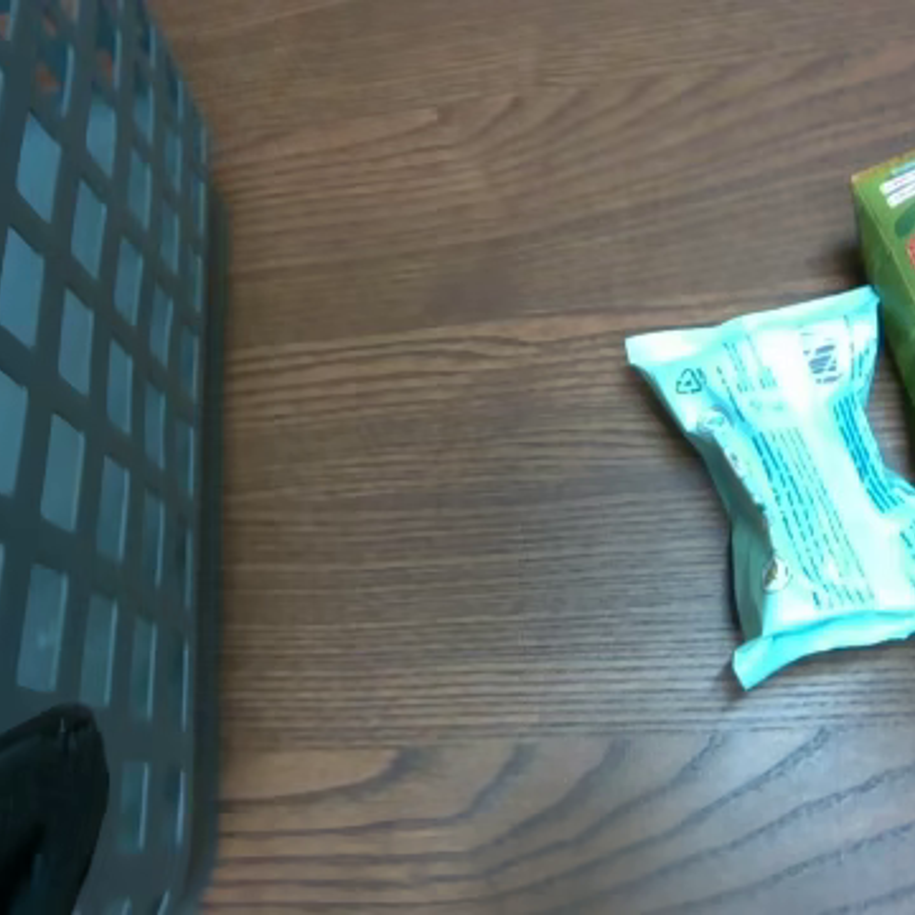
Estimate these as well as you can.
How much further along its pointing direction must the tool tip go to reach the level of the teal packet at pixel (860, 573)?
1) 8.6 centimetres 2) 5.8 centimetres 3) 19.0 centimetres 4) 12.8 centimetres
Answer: 4) 12.8 centimetres
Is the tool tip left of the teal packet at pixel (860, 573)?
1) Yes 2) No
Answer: 1) Yes
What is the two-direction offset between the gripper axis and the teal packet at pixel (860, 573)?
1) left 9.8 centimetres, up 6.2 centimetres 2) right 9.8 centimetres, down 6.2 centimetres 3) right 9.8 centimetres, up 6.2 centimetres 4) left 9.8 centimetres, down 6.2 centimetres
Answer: 2) right 9.8 centimetres, down 6.2 centimetres
